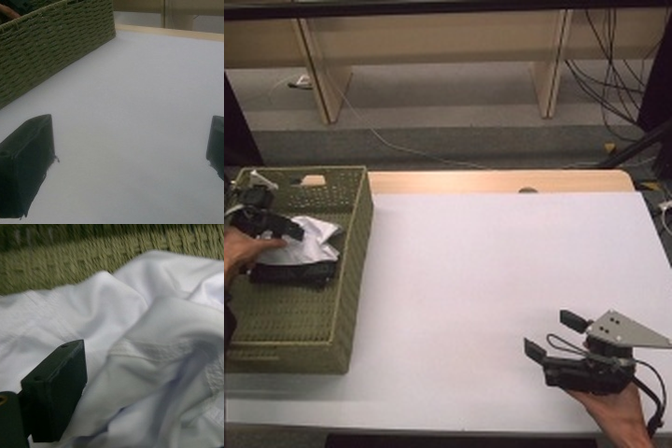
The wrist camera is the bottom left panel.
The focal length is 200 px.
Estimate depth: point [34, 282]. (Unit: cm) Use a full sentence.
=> Seen from the camera, point [34, 282] lies at a depth of 15.4 centimetres.
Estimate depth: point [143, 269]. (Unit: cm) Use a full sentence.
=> Seen from the camera, point [143, 269] lies at a depth of 11.9 centimetres.
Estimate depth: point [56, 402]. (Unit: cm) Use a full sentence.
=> Seen from the camera, point [56, 402] lies at a depth of 7.0 centimetres.
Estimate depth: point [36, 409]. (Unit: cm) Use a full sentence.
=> Seen from the camera, point [36, 409] lies at a depth of 6.8 centimetres.
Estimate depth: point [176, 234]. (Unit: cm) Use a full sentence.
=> Seen from the camera, point [176, 234] lies at a depth of 14.9 centimetres.
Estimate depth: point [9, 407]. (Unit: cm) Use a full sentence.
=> Seen from the camera, point [9, 407] lies at a depth of 6.1 centimetres.
